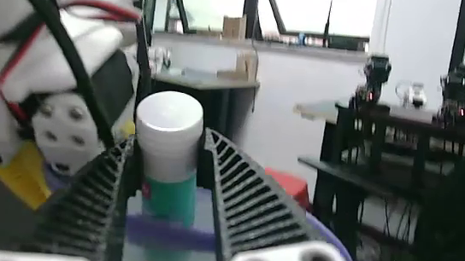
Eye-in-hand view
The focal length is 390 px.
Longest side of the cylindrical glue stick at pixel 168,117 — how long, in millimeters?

It measures roughly 44 mm.

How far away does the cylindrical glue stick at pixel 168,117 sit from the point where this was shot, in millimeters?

I'd say 124 mm.

